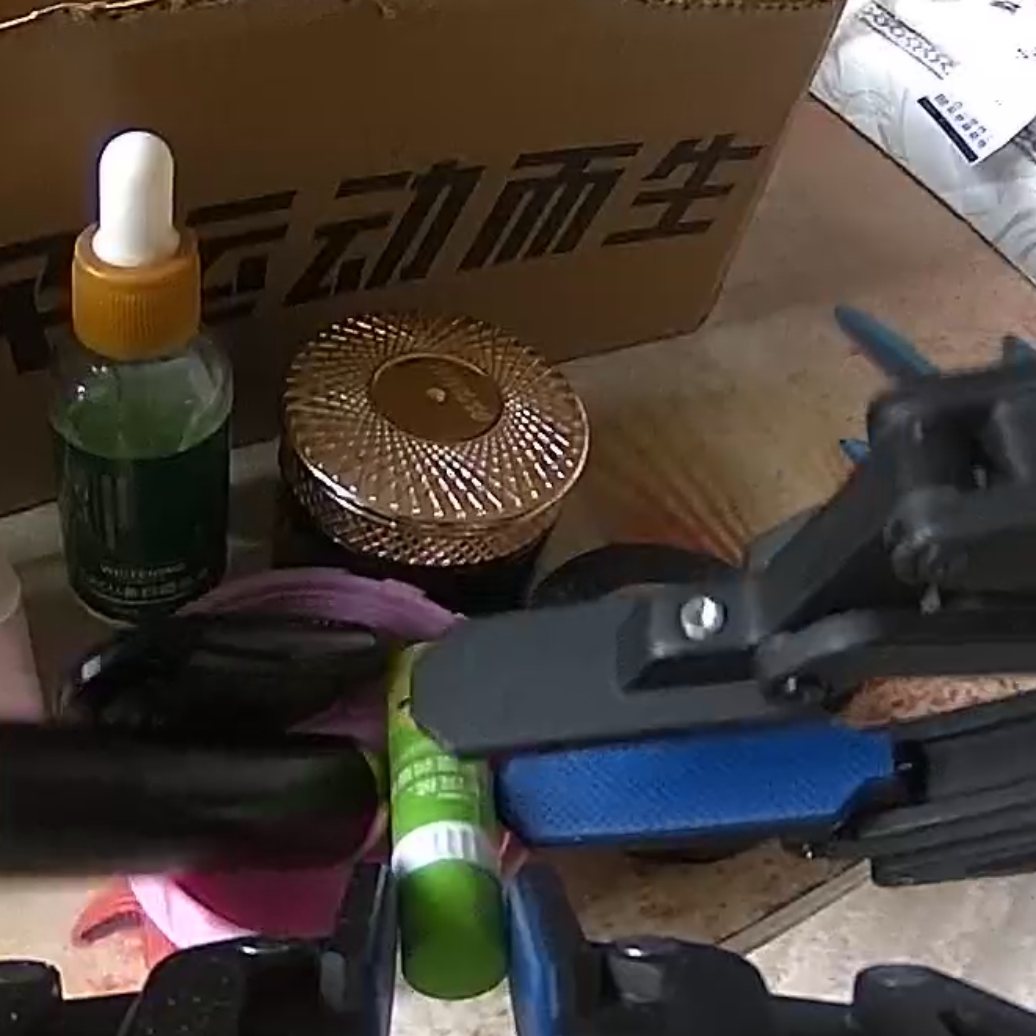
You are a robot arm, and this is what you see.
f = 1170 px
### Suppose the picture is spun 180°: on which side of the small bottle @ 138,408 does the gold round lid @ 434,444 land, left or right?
left

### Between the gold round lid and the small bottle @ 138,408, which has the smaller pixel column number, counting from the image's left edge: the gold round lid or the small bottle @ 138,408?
the small bottle

